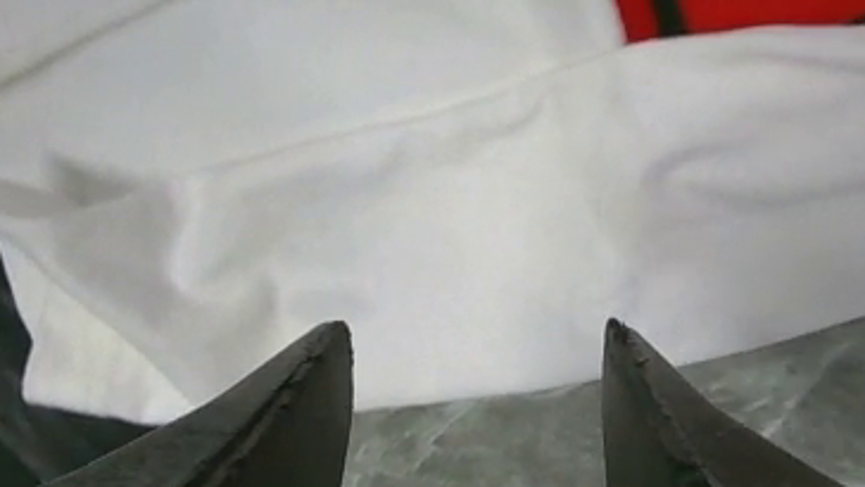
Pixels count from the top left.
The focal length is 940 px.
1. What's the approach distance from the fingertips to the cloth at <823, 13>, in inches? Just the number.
3.6
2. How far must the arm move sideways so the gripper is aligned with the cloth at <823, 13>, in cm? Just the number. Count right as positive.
7.6
